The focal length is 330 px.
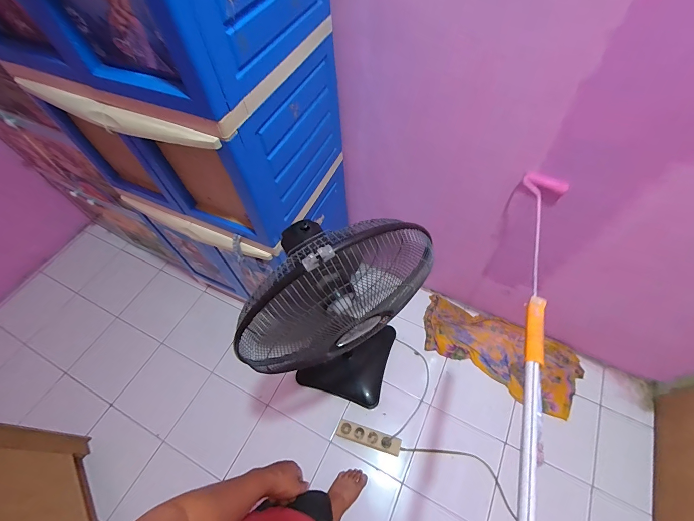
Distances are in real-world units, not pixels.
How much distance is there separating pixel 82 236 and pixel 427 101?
217.0 cm

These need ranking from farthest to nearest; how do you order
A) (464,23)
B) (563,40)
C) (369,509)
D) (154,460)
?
(154,460)
(369,509)
(464,23)
(563,40)

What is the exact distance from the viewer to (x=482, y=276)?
4.417 ft

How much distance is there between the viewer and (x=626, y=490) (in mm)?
1163

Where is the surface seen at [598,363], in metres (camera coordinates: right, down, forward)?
(1.066, 0.435, 1.406)

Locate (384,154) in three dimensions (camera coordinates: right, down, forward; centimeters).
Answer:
(13.6, -37.9, 119.1)

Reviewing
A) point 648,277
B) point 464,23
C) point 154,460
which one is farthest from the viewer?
point 154,460

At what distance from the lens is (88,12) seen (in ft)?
1.966

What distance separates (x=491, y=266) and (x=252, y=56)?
41.81 inches

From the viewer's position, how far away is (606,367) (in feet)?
4.528

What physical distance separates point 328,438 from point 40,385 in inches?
52.08

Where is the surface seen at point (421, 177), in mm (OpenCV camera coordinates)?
(275, -304, 1215)

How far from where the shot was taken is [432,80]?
3.061 ft

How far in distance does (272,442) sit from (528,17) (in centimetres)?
153.1

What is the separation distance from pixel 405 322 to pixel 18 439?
1417mm

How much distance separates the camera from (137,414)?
55.56 inches

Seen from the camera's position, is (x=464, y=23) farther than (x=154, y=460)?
No

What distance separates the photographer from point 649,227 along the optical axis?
92.0cm

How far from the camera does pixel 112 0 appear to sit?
0.527 metres

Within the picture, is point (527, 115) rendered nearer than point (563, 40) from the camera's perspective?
No

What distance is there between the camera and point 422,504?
3.868 feet

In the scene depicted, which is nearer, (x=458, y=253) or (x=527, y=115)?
(x=527, y=115)

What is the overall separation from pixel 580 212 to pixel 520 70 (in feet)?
1.491
